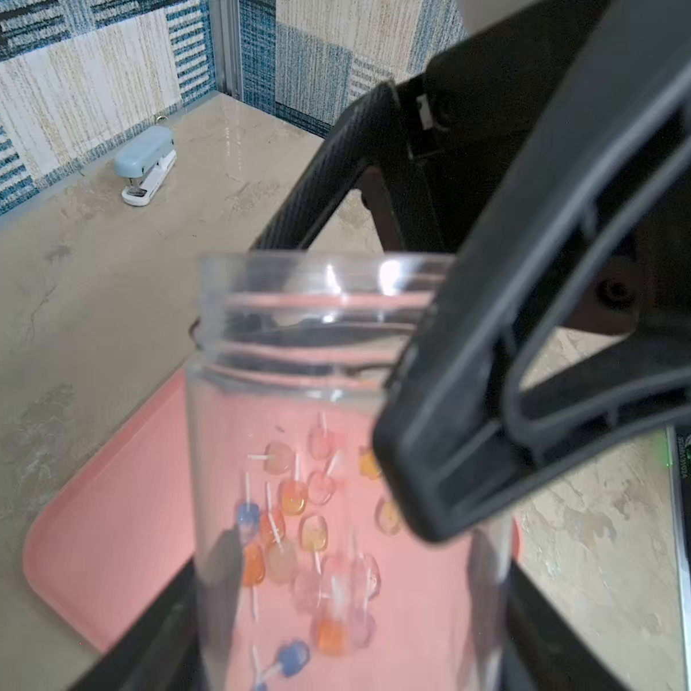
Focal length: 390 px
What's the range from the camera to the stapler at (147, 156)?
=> 43.2 cm
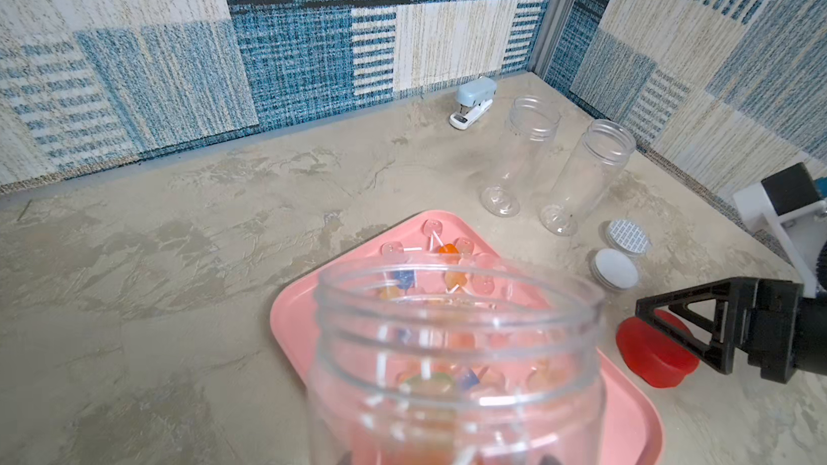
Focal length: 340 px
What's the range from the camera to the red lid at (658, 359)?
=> 31.6 cm
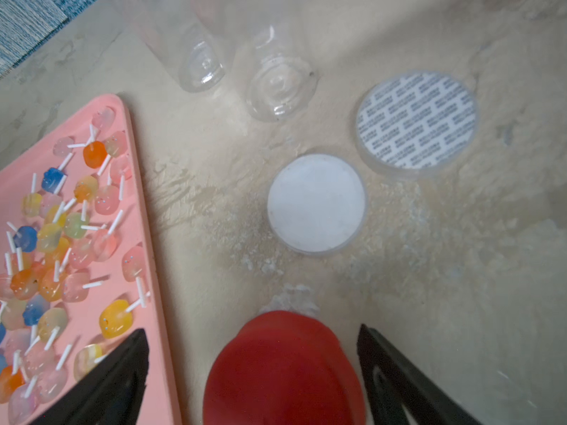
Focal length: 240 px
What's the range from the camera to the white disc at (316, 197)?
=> 13.5 cm
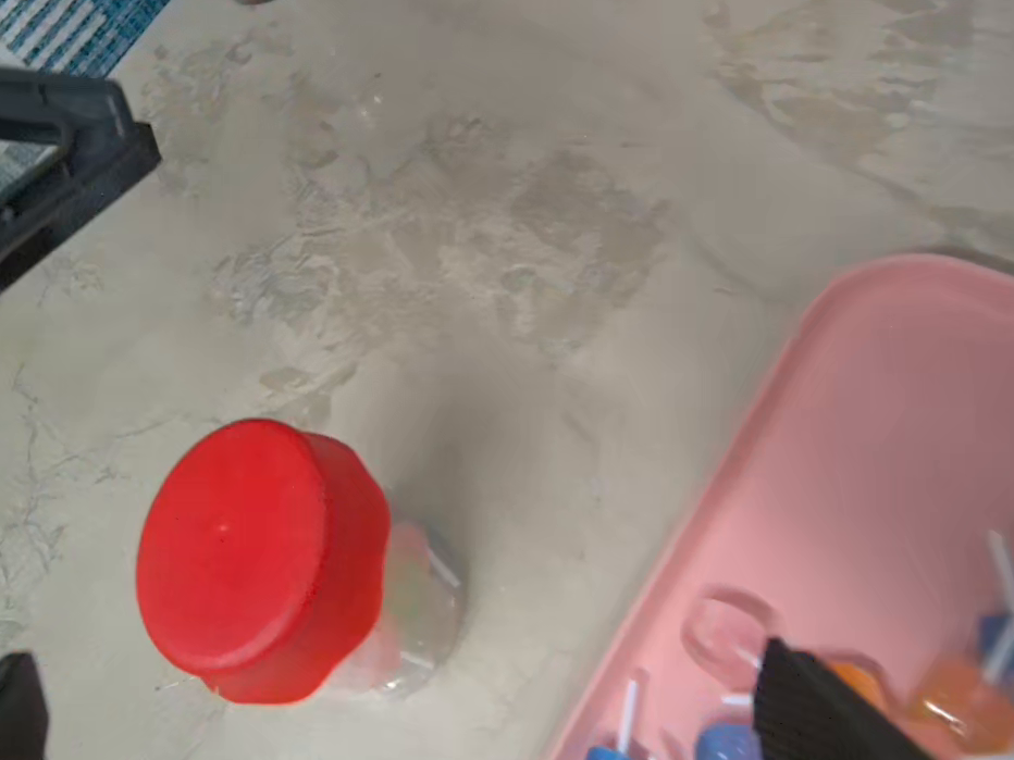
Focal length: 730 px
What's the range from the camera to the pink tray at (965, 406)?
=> 22.8 cm
